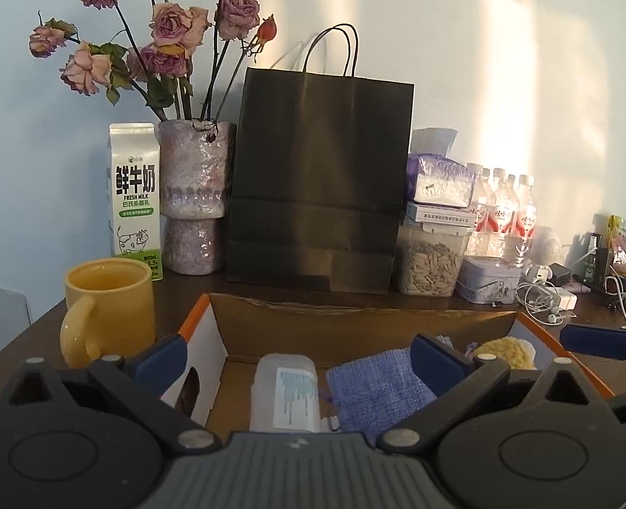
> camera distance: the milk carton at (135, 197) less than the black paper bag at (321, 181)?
Yes
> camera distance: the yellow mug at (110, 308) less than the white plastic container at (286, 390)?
No
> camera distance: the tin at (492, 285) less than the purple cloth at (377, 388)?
No
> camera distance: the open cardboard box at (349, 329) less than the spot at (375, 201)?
Yes
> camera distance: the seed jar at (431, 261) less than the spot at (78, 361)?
No
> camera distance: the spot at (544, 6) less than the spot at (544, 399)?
No
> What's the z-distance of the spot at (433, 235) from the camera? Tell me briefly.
Looks like 52.6 cm.
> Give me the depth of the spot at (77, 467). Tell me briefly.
The depth is 4.2 cm.
